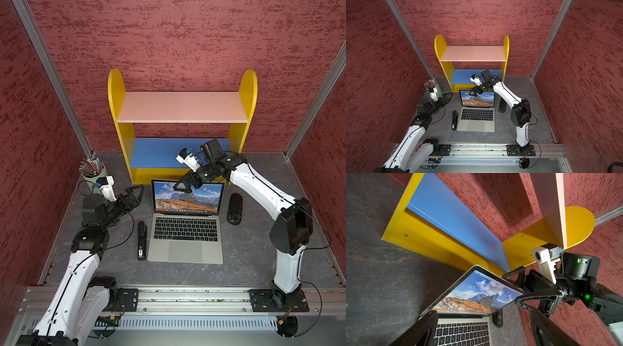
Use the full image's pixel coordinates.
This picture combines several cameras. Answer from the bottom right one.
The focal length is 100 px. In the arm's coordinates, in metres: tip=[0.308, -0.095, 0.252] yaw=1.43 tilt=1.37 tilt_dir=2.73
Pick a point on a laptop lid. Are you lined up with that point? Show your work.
Laptop lid: at (473, 292)
Going straight down, the gripper lands at: (393, 338)
Error right in the picture: about 0.101 m
Error up in the picture: about 0.093 m
Picture right, in the arm's axes = (cos(yaw), sin(yaw)) = (cos(1.43), sin(1.43)) = (0.140, 0.990)
Picture up, in the arm's axes = (-sin(yaw), cos(yaw)) = (-0.990, 0.140)
Move = error right * picture right + error up * picture up = 0.101 * (0.140, 0.990) + 0.093 * (-0.990, 0.140) = (-0.078, 0.113) m
Target = tip + move = (0.308, -0.095) + (-0.078, 0.113) = (0.230, 0.018) m
Length of the move = sqrt((-0.078)^2 + 0.113^2) = 0.137 m
Lined up (within 0.02 m)? 0.137 >= 0.02, so no
